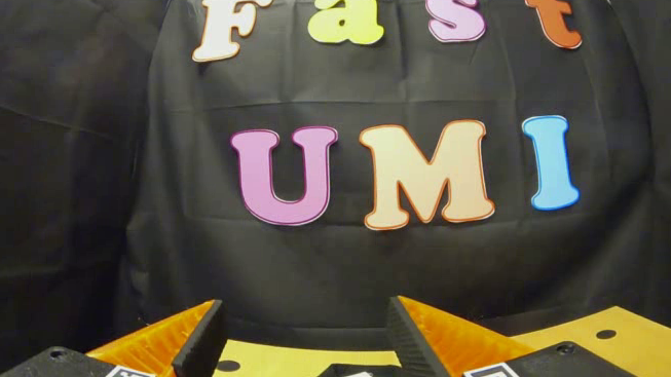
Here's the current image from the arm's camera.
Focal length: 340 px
Find the distance between point x=544, y=78 and the camera. Looks like 28.2 in.
Range to point x=309, y=126? The camera is 32.8 in from point x=309, y=126.
Which is nearer to the camera, would you say: point x=161, y=298 or point x=512, y=110? That's point x=512, y=110.
i need the depth for point x=323, y=261 I'd say 32.0 in.
Camera distance of point x=486, y=254? That's 29.4 in.
At what distance from the camera does point x=60, y=105 appear? 21.1 in.
how far between point x=512, y=110 and point x=60, y=105 Approximately 44.3 in.
Could you work out the distance between point x=544, y=78 and point x=309, y=126? 26.5 in or so.
